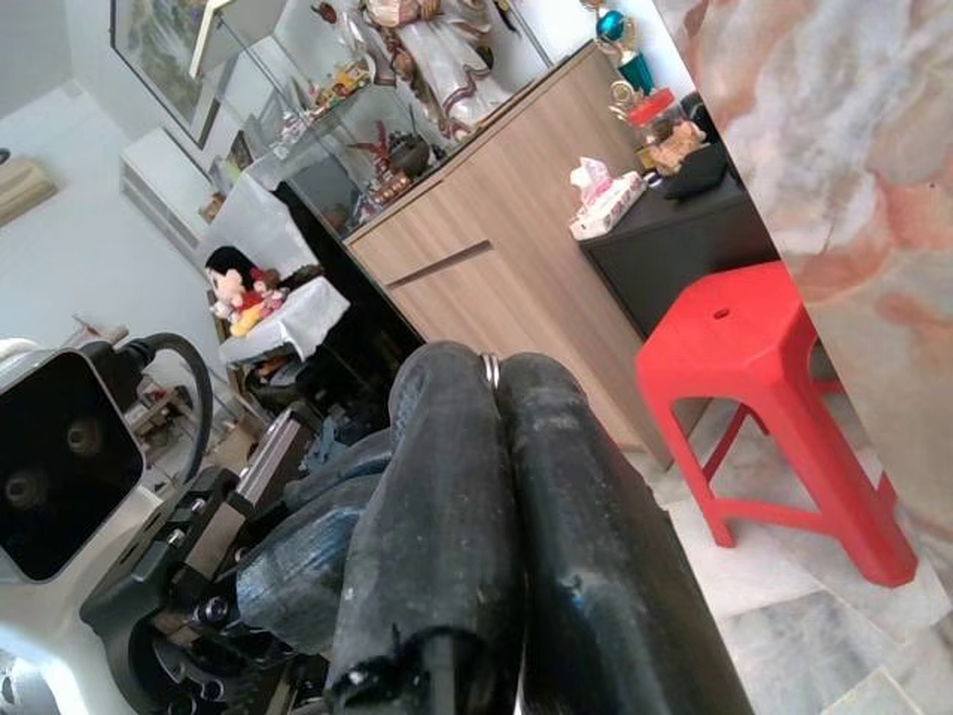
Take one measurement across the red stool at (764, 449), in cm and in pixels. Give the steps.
Physical size: about 22.9 cm
Edge pixels: (690, 486), (832, 417)
Size in pixels = sqrt((832 - 690)^2 + (486 - 417)^2) = 158 px
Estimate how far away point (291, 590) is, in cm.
11.2
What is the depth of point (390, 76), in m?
1.438
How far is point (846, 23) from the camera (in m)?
0.238
